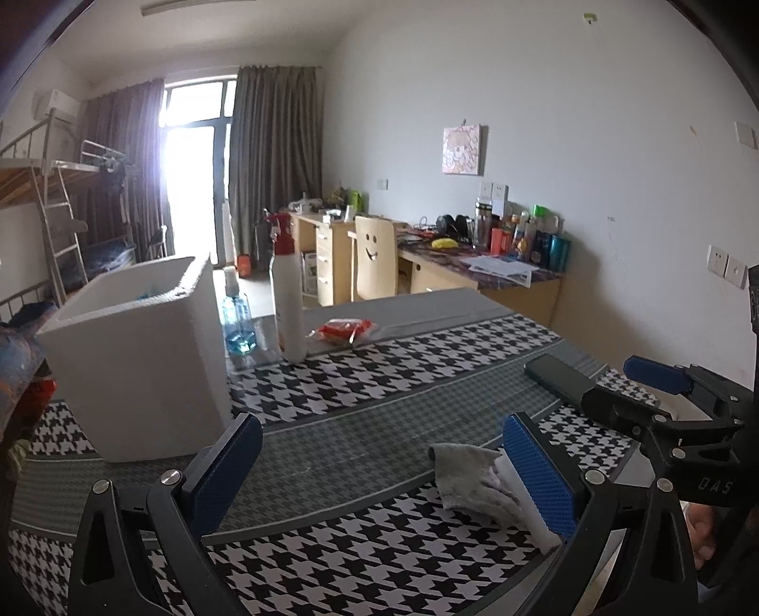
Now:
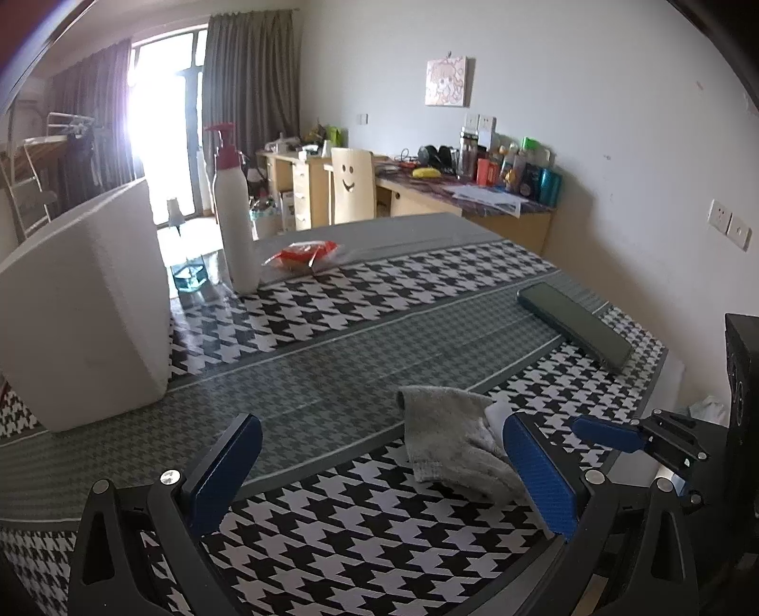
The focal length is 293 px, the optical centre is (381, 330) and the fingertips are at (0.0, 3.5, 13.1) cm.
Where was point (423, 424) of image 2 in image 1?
[449, 470]
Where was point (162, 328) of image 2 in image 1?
[224, 385]
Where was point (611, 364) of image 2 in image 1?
[603, 420]
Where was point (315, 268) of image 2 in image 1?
[354, 344]
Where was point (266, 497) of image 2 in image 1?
[327, 524]
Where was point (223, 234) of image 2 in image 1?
[278, 309]
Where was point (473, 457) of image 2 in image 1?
[484, 493]
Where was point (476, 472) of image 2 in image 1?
[487, 503]
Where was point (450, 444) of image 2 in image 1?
[468, 484]
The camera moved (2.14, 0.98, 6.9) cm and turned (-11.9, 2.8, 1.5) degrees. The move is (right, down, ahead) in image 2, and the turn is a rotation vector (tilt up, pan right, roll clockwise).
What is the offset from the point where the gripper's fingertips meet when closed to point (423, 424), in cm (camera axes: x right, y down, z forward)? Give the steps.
Match in image 1: (449, 470)
Lens distortion: too large to triangulate
Depth ≈ 17.2 cm
Right of the camera ≈ 2.6 cm
Down from the camera ≈ 5.8 cm
Offset = (right, down, depth) - fingertips = (2.6, 5.8, 17.2) - (0.0, 3.5, 13.1) = (2.6, 2.3, 4.1) cm
Between the fingers? no
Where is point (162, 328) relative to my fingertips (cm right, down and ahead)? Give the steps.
Match in image 1: (224, 385)
Lens distortion: too large to triangulate
Depth ≈ 22.8 cm
Right of the camera ≈ -21.5 cm
Down from the camera ≈ -0.2 cm
Offset = (right, down, depth) - fingertips = (-21.5, -0.2, 22.8) - (0.0, 3.5, 13.1) = (-21.5, -3.7, 9.7) cm
Between the fingers? no
